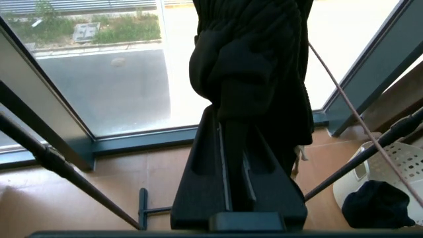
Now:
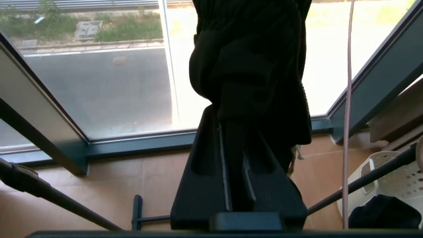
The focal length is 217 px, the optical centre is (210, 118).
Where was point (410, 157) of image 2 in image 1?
[391, 138]
